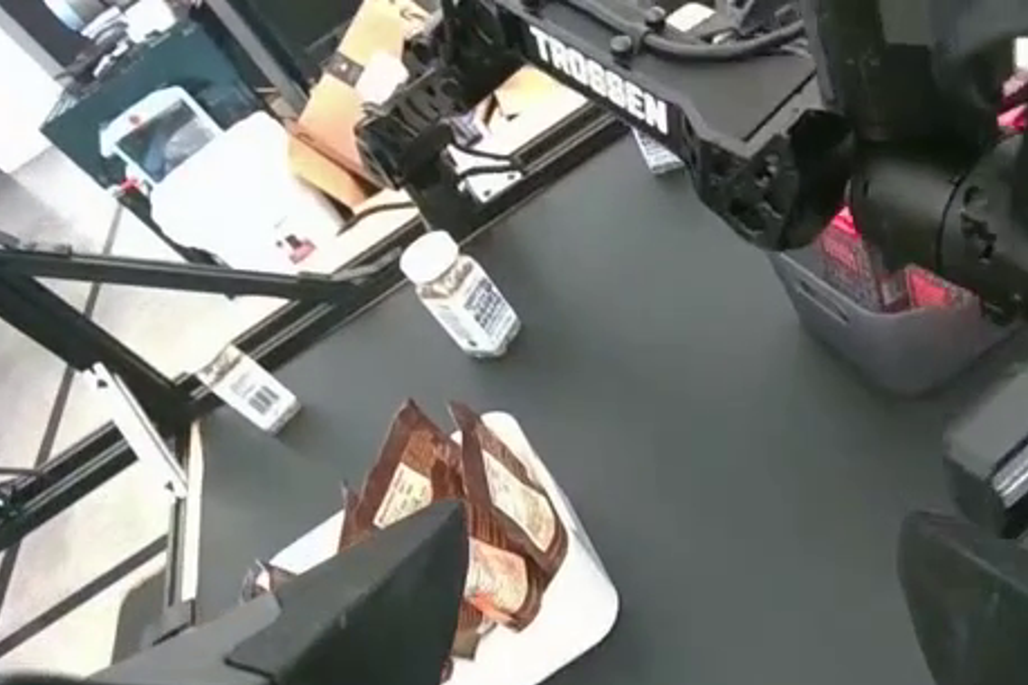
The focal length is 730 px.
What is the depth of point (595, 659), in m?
0.416
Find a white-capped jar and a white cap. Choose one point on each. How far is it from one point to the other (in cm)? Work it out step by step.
White-capped jar: pixel (463, 299), depth ~ 57.3 cm
White cap: pixel (432, 254), depth ~ 55.9 cm
Offset in the image plane ~ 3.9 cm
Depth offset = 57.3 - 55.9 = 1.4 cm
Straight-line distance = sqrt(offset in the image plane**2 + depth offset**2) = sqrt(3.9**2 + 1.4**2) = 4.1 cm
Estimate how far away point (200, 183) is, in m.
2.293
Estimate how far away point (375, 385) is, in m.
0.670
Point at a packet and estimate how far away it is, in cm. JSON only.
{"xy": [501, 490], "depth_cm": 38.2}
